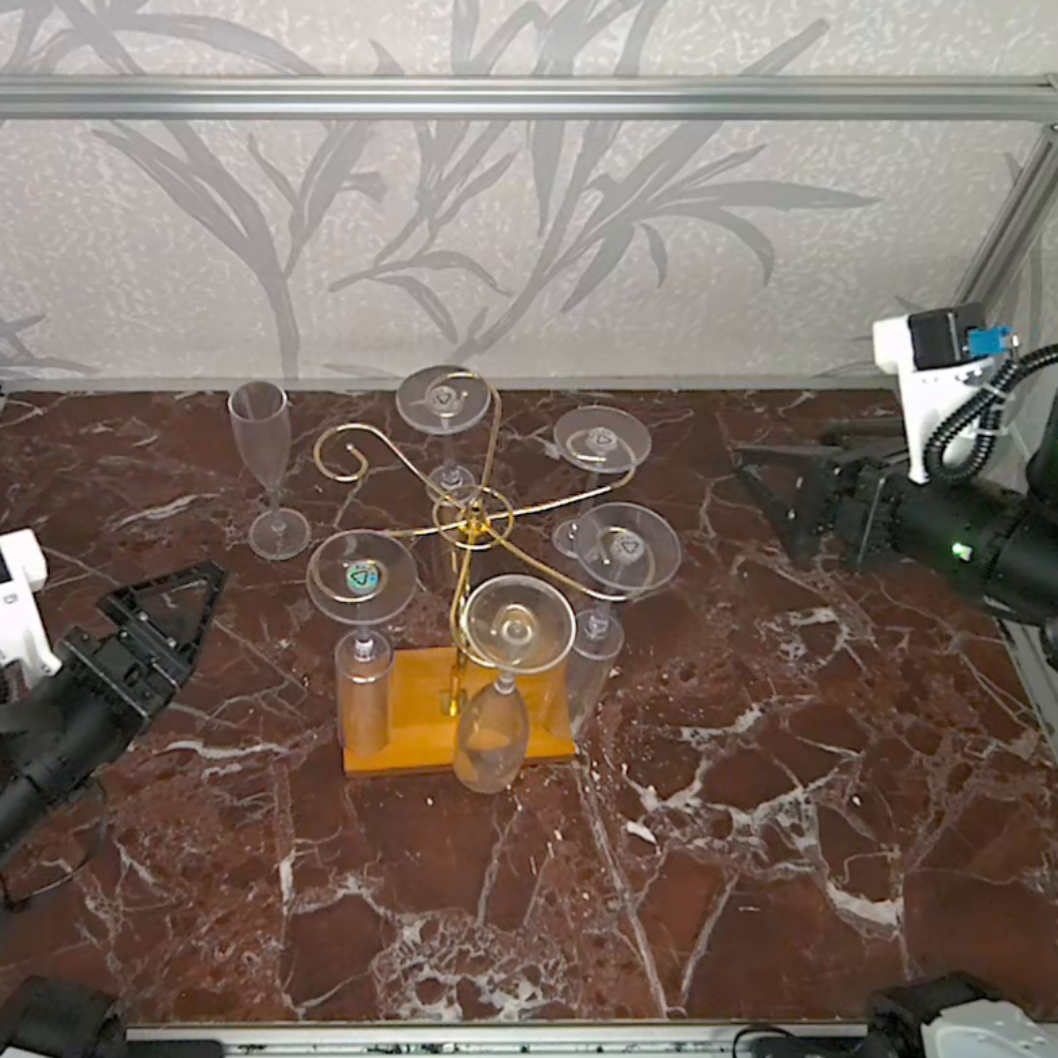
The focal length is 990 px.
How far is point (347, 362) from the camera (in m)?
1.25
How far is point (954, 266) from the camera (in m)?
1.15
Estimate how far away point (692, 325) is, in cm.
122.5
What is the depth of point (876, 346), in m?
0.55
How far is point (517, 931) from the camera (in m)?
0.83
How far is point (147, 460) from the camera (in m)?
1.17
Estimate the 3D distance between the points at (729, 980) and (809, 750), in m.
0.23
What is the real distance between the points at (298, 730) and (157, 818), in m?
0.15
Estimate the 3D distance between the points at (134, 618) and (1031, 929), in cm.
79.5
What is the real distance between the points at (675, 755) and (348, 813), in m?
0.31
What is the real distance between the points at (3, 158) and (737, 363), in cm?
89.6
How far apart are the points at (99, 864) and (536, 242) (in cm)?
77.6
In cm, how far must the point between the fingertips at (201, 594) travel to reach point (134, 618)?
9.3
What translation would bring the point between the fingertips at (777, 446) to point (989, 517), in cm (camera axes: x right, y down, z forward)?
6.4, 4.0, -12.4
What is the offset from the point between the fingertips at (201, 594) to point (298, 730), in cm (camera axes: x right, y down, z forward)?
2.5, 16.9, 31.9
